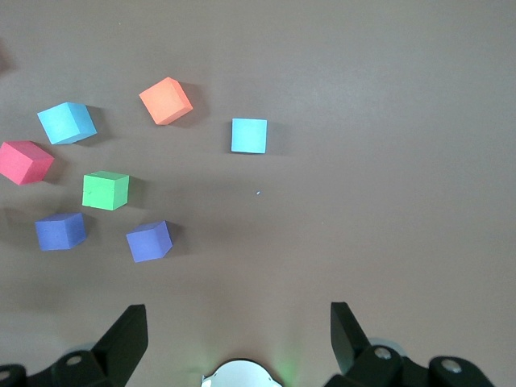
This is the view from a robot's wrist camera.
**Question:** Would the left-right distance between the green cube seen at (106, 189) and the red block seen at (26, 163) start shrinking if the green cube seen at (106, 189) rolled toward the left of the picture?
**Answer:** Yes.

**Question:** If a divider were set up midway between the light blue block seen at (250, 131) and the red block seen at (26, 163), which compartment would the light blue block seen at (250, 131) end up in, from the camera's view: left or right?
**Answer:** Right.

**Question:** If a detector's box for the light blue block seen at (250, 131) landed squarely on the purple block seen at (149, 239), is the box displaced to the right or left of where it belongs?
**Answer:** Left.

